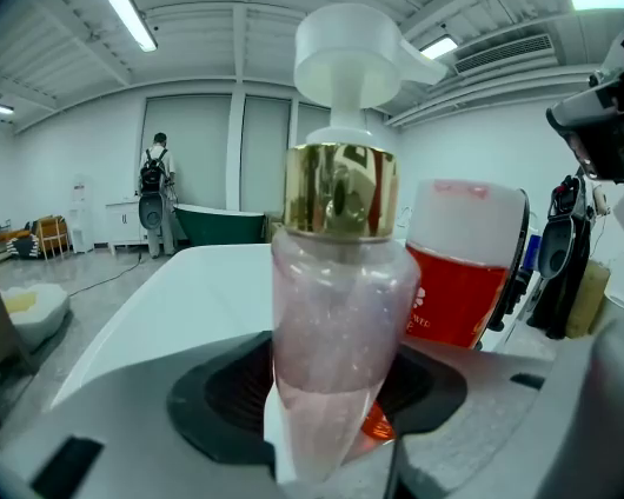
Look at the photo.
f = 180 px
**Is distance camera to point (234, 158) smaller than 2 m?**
No

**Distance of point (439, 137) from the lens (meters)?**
Roughly 2.556 m.

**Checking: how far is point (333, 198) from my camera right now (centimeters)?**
Approximately 6.4 cm.

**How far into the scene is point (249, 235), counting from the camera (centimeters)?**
I'd estimate 241.4 cm.

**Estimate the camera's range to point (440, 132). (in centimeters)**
Somewhere near 251.6 cm.

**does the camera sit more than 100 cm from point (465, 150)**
Yes

